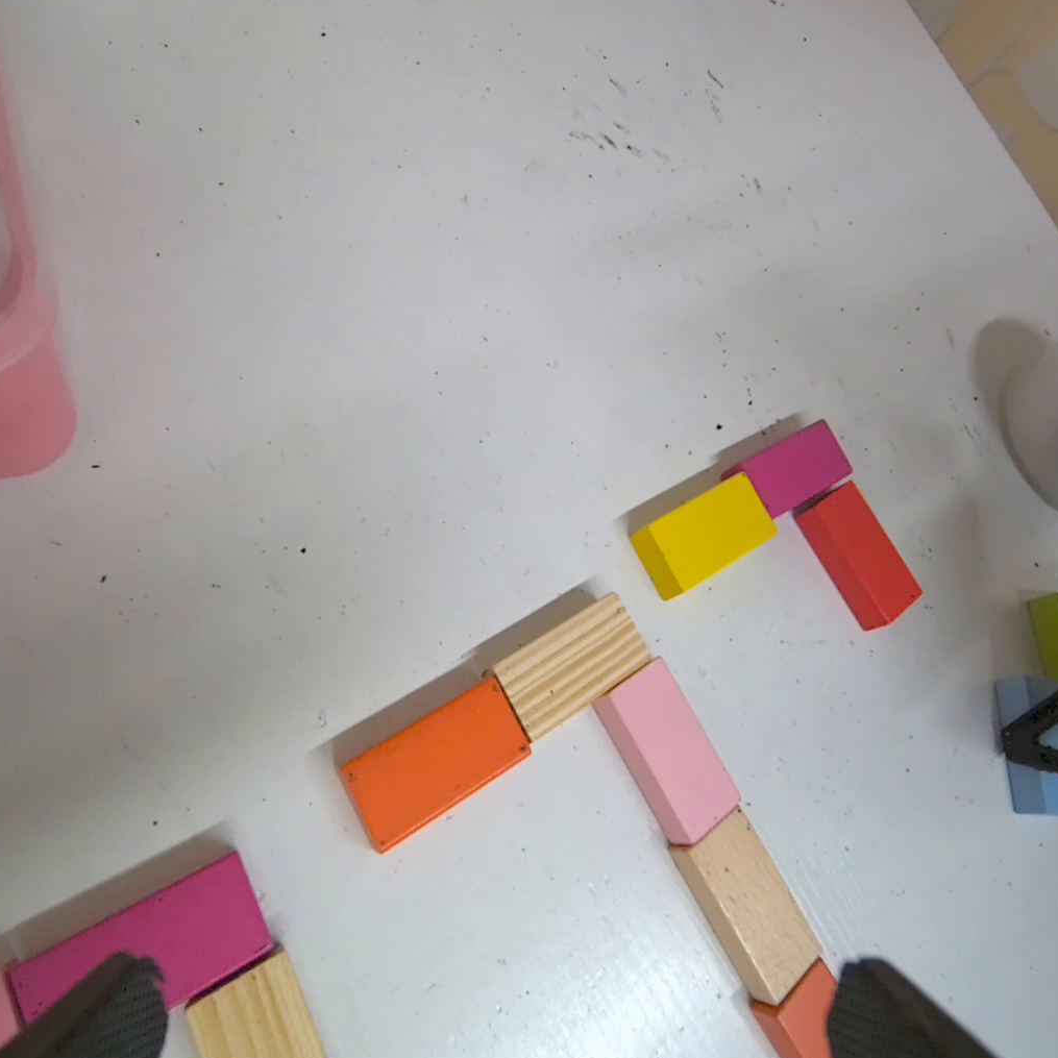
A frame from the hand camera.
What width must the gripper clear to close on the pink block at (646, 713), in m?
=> 0.031 metres
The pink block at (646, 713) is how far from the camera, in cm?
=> 26.0 centimetres
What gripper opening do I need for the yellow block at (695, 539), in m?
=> 0.030 metres
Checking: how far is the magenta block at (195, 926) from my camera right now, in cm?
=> 19.5 centimetres
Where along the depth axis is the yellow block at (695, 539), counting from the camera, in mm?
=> 289 millimetres
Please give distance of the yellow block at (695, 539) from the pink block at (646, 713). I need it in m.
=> 0.074 metres
